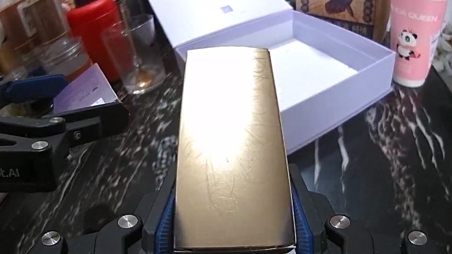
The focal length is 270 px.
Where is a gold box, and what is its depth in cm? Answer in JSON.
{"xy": [233, 205], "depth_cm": 9.3}
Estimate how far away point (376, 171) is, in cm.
22.7
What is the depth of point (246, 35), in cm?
43.4
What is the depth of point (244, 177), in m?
0.100
